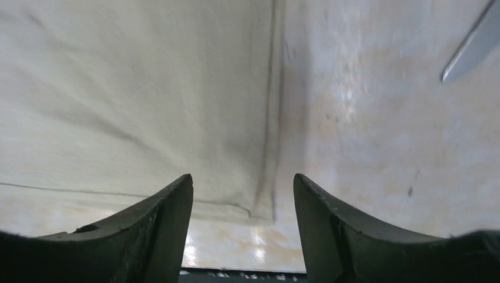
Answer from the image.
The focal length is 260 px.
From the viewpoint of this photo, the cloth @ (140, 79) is 15.9 centimeters away.
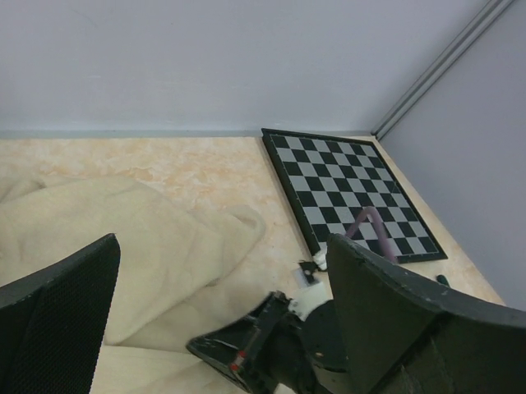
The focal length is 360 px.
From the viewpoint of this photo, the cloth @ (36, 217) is 45.4 centimeters away.
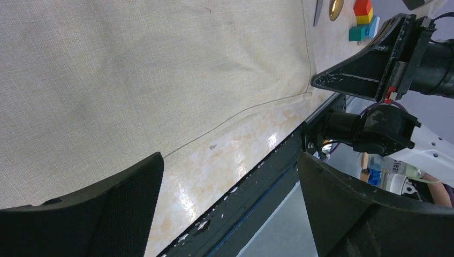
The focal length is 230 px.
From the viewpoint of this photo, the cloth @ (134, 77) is 19.6 centimeters away.
